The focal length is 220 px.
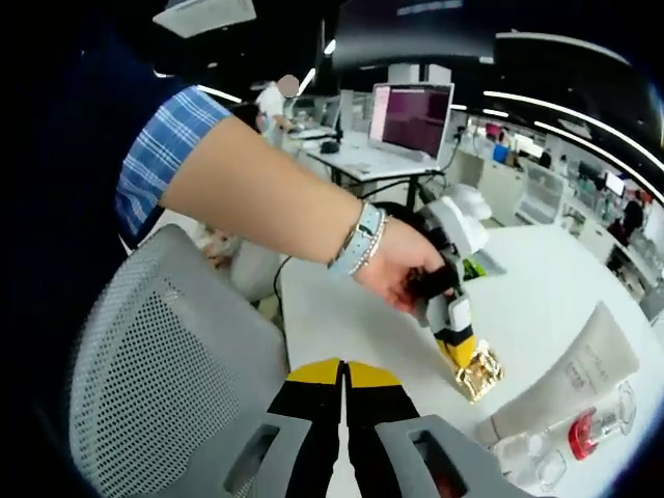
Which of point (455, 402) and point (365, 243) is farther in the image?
point (455, 402)

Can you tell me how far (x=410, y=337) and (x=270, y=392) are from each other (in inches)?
7.33

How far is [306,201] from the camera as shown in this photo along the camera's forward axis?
0.160 meters

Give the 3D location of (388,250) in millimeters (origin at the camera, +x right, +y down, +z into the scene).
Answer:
(36, -7, 180)

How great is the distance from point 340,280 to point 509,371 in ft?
0.992

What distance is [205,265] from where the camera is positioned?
0.589ft

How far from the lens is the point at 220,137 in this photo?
0.125 m

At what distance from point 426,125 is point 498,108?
492.4 centimetres

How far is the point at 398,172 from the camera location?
479 millimetres

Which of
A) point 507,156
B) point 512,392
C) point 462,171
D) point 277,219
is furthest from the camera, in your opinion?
point 462,171

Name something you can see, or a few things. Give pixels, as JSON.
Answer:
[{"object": "white tube", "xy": [565, 379]}]

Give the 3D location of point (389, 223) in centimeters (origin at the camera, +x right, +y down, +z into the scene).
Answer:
(3.6, -3.0, 17.7)

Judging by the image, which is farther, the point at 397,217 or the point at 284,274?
the point at 284,274

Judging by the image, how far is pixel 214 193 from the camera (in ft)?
0.450

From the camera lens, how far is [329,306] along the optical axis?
314 mm

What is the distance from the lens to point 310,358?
245mm

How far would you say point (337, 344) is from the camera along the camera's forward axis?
0.262 metres

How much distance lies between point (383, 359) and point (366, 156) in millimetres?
537
